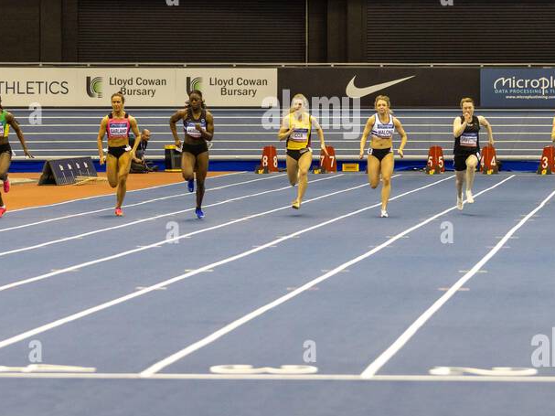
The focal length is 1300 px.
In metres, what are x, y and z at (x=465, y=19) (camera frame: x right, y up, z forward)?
(5.95, 5.95, 40.85)

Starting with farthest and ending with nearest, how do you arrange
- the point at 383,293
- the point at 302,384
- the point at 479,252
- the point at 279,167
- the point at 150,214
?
the point at 279,167, the point at 150,214, the point at 479,252, the point at 383,293, the point at 302,384

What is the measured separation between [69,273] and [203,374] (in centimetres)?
581

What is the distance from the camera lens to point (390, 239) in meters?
17.9

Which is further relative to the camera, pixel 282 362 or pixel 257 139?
pixel 257 139

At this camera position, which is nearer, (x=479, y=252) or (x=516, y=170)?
(x=479, y=252)

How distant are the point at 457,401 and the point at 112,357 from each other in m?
2.69

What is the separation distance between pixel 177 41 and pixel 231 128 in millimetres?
4937

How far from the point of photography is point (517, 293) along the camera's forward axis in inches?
491

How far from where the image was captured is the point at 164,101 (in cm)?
3779

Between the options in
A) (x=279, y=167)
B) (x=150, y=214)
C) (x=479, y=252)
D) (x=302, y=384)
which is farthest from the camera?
(x=279, y=167)

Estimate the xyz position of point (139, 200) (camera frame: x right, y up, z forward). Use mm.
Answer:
(-2738, 148, 25936)

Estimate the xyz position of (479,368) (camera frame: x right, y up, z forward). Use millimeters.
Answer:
(1356, -1079, 8751)

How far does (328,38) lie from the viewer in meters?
41.5

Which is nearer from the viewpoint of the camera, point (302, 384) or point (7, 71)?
point (302, 384)

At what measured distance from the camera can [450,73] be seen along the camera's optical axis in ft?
125

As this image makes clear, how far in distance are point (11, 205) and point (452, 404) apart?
1853 centimetres

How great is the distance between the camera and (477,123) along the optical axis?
22.8 metres

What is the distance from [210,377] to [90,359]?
3.57ft

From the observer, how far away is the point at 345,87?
3779cm

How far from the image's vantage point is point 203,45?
4159cm

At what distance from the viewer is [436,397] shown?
788 centimetres

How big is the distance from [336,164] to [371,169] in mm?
15206
